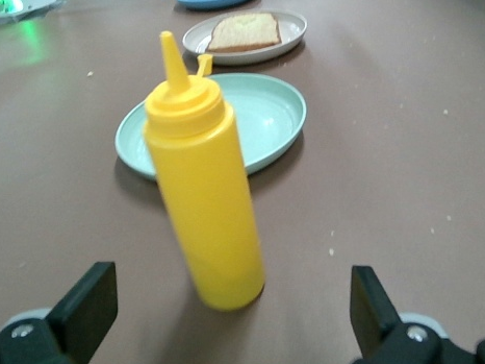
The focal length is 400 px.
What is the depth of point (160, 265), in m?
0.30
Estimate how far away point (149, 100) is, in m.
0.20
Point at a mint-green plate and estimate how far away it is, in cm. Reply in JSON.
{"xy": [272, 110], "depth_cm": 45.6}
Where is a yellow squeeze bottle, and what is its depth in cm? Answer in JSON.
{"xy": [190, 132], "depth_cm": 18.7}
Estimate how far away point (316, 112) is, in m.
0.46
